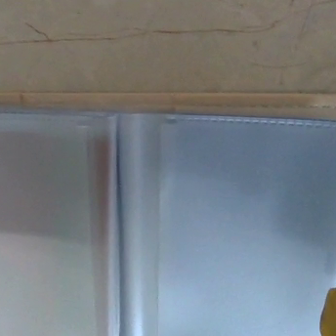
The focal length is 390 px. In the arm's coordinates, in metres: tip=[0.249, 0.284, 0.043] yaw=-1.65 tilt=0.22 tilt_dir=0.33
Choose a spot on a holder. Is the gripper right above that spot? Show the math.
Holder: pixel (128, 244)
Where the gripper would land: (155, 265)
Error right in the picture ≈ -0.008 m
Error up in the picture ≈ 0.006 m
Picture right, in the arm's axes = (cos(yaw), sin(yaw)) = (cos(-1.65), sin(-1.65)) = (-0.079, -0.997)
Picture up, in the arm's axes = (-sin(yaw), cos(yaw)) = (0.997, -0.079)
Move = error right × picture right + error up × picture up = -0.008 × (-0.079, -0.997) + 0.006 × (0.997, -0.079) = (0.007, 0.008) m
Target = tip + move = (0.249, 0.284) + (0.007, 0.008) = (0.256, 0.292) m
Length of the move = √(0.007² + 0.008²) = 0.011 m
Lined up (within 0.02 m)? 0.011 < 0.02, so yes
